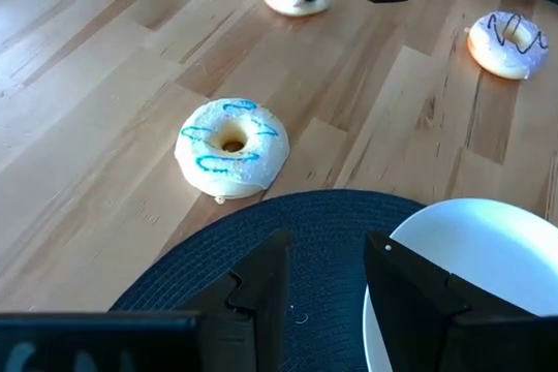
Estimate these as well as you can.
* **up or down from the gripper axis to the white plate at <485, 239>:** Down
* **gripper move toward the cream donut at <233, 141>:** Left by 2.6 inches, up by 0.0 inches, forward by 6.4 inches
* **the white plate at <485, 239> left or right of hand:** Right
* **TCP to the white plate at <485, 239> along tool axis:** 5.6 inches
